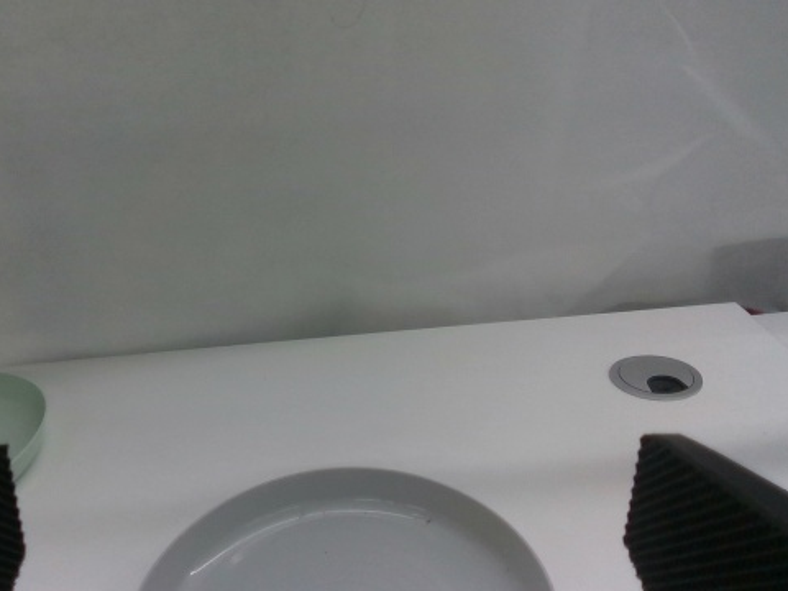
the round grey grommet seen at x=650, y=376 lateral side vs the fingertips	right
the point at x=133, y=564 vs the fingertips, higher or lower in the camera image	lower
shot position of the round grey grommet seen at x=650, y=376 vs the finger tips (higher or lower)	higher
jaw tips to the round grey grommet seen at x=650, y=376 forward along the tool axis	0.355 m
